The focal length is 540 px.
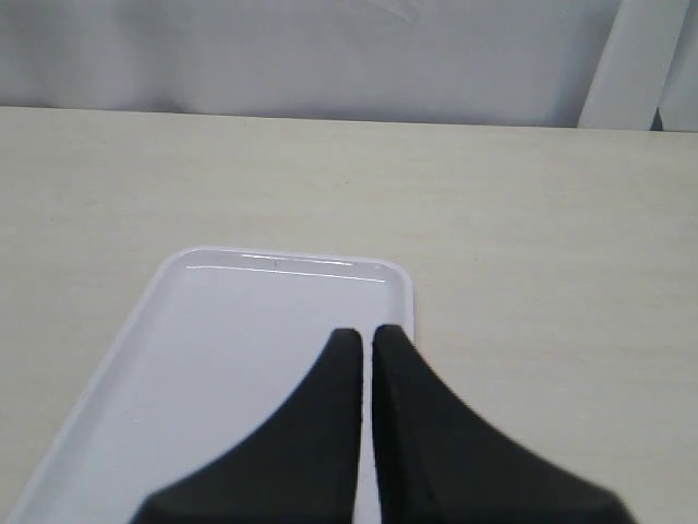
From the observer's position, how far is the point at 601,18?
60.6cm

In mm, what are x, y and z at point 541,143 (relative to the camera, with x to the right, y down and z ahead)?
(223, -112, 622)

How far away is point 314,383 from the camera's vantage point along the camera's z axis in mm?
89

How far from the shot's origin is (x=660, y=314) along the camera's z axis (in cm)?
38.6

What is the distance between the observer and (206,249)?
0.415 m

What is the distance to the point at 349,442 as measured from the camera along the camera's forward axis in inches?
2.83

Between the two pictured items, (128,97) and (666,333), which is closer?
(666,333)

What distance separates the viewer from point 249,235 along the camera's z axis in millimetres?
454

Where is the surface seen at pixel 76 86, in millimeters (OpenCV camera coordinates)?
(-344, -196, 690)

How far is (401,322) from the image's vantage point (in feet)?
1.189

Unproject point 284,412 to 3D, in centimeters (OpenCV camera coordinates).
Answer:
(-0.9, 2.6, 8.0)

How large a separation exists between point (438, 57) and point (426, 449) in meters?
0.640

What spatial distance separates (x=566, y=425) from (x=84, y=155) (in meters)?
0.525

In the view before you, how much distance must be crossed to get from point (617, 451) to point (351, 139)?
0.430m

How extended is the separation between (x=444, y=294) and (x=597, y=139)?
1.194 feet

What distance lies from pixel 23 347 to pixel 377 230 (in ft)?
0.891

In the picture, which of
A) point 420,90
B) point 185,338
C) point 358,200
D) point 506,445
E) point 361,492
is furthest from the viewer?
point 420,90

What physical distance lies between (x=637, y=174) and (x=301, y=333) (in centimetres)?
41.3

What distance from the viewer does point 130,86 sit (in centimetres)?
69.0

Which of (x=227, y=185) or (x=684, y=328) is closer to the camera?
(x=684, y=328)

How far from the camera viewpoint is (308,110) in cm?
70.6

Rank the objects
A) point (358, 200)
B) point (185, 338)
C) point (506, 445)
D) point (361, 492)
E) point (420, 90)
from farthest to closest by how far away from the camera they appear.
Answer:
point (420, 90) → point (358, 200) → point (185, 338) → point (361, 492) → point (506, 445)

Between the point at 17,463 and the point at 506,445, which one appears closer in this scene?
the point at 506,445
